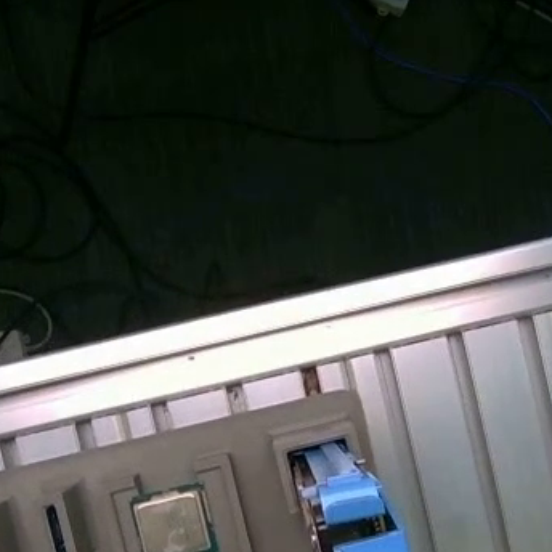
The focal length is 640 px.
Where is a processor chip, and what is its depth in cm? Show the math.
Location: (175, 533)
Opposite edges: (139, 534), (207, 519)
Size in the image = sqrt((207 - 139)**2 + (534 - 519)**2) = 70 px
Real size ~ 3.4 cm
Distance from the camera = focal length * real size / size in the image = 640 * 3.4 / 70 = 31.1 cm
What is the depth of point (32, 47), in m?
1.135
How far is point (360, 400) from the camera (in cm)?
33.4
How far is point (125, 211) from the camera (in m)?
1.149
